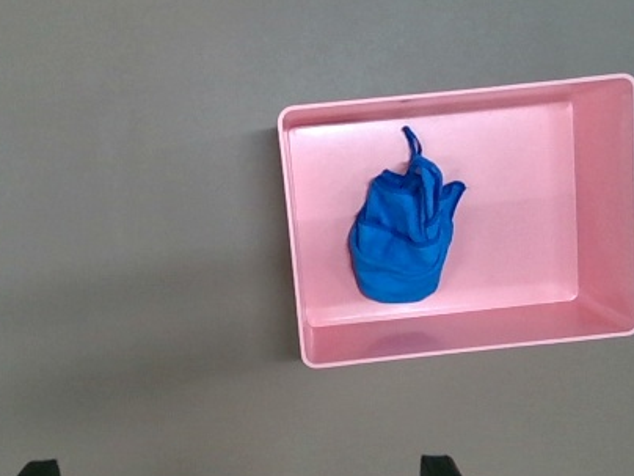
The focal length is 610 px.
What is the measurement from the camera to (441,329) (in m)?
0.632

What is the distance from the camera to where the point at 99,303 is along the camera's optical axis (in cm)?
64.1

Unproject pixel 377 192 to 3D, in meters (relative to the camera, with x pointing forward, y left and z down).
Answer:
(0.630, -0.061, -0.047)

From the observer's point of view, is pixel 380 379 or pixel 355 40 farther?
pixel 380 379

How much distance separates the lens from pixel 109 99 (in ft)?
2.014

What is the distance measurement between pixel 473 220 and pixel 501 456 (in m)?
0.272

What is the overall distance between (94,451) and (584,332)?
0.533 m

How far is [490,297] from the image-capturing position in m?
0.669

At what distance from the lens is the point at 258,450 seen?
67.6 cm

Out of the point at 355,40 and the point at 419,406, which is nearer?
the point at 355,40

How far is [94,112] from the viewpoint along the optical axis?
2.016 ft

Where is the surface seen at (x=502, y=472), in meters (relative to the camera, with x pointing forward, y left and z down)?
(0.698, -0.211, 0.267)

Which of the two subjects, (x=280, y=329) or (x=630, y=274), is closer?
(x=630, y=274)

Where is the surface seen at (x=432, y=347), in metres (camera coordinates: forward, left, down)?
(0.590, -0.110, 0.106)

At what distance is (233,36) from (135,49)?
0.100m

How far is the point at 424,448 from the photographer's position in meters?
0.688

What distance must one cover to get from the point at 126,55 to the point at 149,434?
409mm

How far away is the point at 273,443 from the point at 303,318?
0.168 meters

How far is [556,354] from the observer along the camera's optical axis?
68.2cm

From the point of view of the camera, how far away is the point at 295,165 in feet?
2.085

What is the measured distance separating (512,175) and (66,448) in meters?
0.572
